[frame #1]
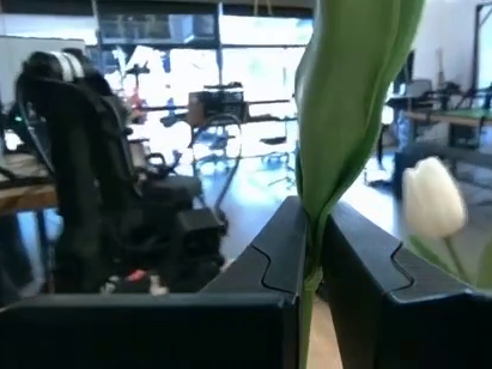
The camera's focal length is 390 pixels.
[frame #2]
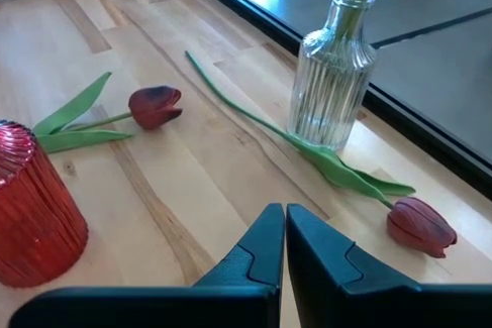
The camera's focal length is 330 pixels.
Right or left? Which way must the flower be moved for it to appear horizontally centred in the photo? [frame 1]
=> left
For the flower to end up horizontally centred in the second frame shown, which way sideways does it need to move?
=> right
